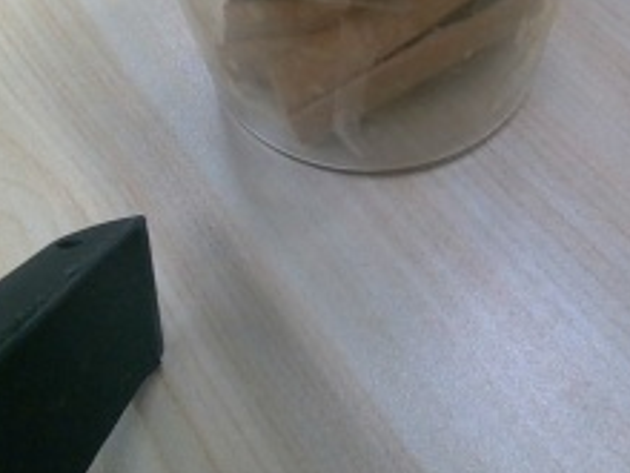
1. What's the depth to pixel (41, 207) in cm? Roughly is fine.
12
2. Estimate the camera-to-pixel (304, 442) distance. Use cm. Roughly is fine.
9
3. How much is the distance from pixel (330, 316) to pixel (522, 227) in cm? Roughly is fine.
4
